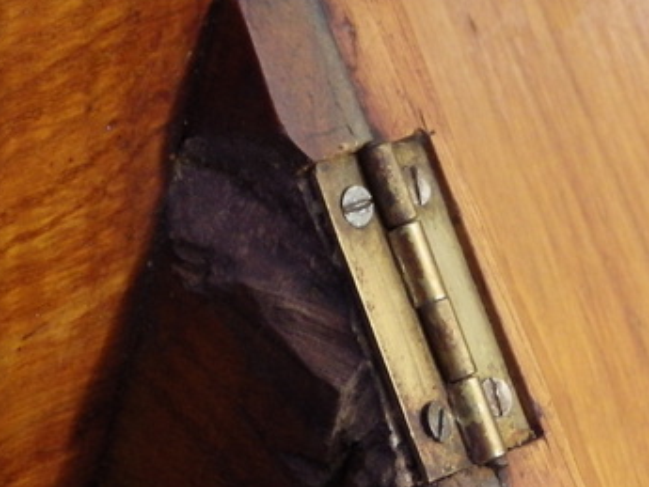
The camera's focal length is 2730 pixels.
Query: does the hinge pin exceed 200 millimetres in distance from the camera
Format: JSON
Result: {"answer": true}
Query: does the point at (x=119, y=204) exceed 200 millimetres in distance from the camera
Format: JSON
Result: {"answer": true}
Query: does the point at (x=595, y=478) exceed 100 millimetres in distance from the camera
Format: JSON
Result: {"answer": true}
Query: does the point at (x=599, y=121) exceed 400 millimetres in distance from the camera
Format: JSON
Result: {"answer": false}
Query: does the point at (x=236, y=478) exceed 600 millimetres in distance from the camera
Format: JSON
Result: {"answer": false}
